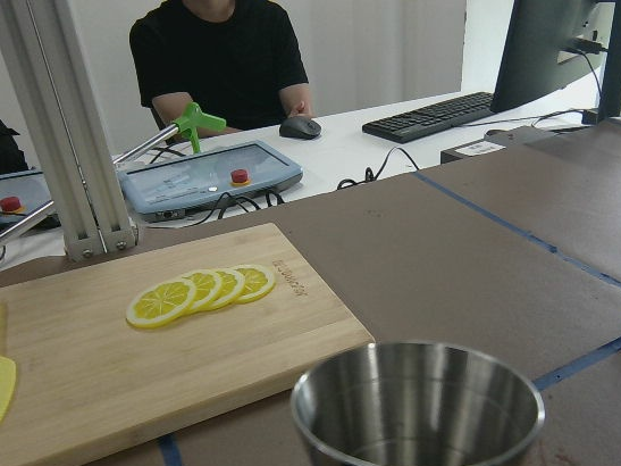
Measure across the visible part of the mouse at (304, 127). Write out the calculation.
Actual size ≈ 9.6 cm
Endpoints: (279, 127), (320, 127)
Size in pixels = 320 - 279 = 41 px
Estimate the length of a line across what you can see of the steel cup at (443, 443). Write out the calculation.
Actual size ≈ 5.3 cm
Endpoints: (305, 443), (529, 443)
Size in pixels = 529 - 305 = 224 px
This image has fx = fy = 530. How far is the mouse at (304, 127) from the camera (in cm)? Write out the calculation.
Distance from the camera = focal length * actual size / size in pixels = 530 * 9.6 / 41 = 124.1 cm
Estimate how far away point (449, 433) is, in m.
0.16
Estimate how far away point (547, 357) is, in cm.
40.0
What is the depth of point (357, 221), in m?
0.61
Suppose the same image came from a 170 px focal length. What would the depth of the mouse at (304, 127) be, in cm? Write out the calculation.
Distance from the camera = focal length * actual size / size in pixels = 170 * 9.6 / 41 = 39.8 cm
